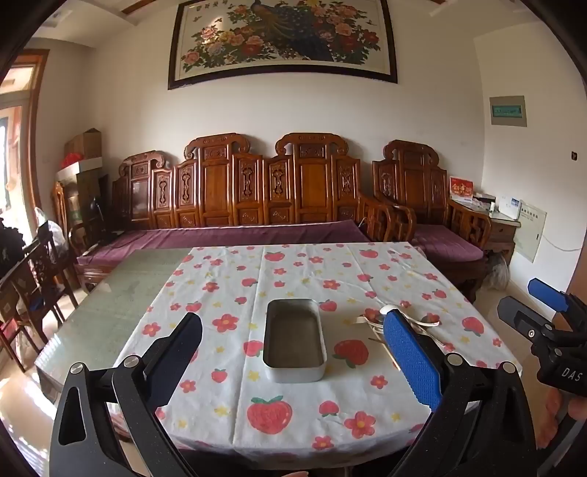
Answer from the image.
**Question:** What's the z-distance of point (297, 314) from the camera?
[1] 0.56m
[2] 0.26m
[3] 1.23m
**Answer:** [1] 0.56m

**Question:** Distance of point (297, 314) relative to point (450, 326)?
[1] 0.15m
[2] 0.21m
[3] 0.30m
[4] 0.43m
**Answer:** [4] 0.43m

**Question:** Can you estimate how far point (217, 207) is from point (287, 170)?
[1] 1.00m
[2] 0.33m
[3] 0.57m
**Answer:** [3] 0.57m

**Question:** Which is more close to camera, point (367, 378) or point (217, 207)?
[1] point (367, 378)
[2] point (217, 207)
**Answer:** [1] point (367, 378)

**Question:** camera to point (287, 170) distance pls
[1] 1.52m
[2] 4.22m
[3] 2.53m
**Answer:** [1] 1.52m

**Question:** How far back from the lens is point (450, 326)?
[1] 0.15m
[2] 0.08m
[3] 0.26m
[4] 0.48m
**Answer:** [4] 0.48m

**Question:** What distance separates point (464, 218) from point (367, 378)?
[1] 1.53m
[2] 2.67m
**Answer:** [1] 1.53m

